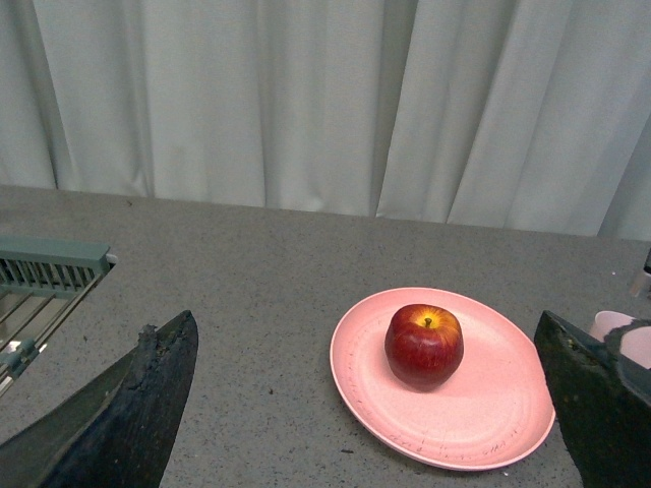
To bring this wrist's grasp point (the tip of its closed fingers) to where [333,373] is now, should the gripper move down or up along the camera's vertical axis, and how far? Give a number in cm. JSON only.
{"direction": "down", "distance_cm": 10.2}

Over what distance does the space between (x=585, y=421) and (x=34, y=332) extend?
662 millimetres

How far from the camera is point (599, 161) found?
642 millimetres

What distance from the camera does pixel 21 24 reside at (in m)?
0.63

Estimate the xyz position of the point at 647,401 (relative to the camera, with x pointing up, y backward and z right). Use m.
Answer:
(-0.026, -0.068, 0.055)

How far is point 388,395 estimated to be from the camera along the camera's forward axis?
406 millimetres

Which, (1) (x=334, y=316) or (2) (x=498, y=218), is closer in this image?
(1) (x=334, y=316)

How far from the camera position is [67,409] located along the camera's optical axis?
0.07m

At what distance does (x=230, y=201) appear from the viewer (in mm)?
752

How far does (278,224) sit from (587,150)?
1.668 ft

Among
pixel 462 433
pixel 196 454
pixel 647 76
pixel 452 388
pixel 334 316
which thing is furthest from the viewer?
pixel 647 76

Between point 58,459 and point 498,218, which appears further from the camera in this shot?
point 498,218

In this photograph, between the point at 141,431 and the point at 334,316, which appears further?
the point at 334,316

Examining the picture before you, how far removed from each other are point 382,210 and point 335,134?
0.521 ft

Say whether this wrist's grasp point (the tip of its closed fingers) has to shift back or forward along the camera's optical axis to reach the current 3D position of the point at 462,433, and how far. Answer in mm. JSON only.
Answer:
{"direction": "forward", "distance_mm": 276}

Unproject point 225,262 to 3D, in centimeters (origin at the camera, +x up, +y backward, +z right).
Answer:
(-1.9, -59.9, -14.6)

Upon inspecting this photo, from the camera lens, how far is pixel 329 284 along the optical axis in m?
0.56

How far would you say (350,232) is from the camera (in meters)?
0.69

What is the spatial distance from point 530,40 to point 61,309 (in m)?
0.77

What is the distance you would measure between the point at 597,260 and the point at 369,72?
18.56 inches

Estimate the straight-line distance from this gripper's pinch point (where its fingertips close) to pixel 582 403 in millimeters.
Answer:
49

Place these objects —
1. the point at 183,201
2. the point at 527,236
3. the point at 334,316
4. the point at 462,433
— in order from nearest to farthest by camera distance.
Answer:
1. the point at 462,433
2. the point at 334,316
3. the point at 527,236
4. the point at 183,201

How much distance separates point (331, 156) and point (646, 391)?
0.64m

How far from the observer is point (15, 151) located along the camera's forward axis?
739 mm

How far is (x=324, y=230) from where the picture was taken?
26.99 inches

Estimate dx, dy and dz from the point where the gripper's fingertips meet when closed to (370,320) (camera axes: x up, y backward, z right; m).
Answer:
(-0.065, -0.380, 0.044)

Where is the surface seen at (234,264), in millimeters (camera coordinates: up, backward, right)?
(-22, -595, -132)
